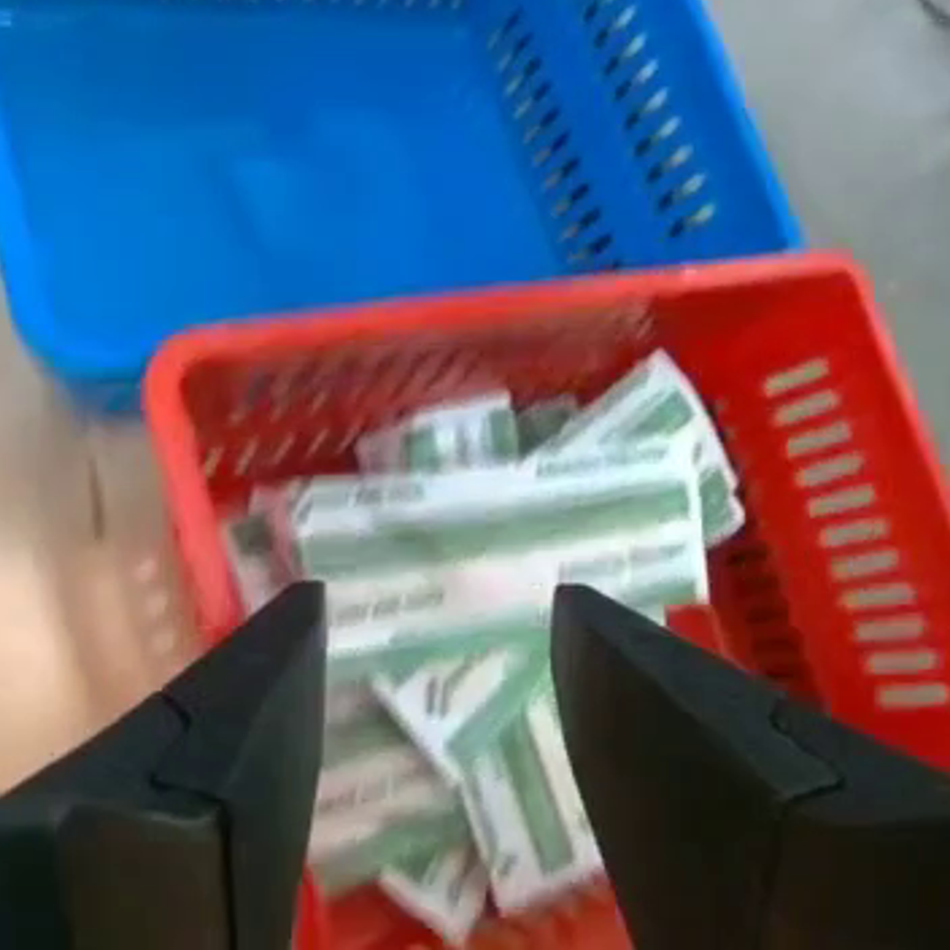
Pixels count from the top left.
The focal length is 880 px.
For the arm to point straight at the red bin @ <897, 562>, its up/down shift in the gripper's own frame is 2.8 cm down.
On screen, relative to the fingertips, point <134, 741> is lower.
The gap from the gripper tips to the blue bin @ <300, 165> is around 13.1 cm.
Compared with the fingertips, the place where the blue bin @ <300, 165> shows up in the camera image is higher.
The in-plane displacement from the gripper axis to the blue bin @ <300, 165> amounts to 2.4 cm to the left and 4.9 cm up.
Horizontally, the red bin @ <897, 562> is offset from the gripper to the right.
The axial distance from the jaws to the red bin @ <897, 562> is 6.8 cm.
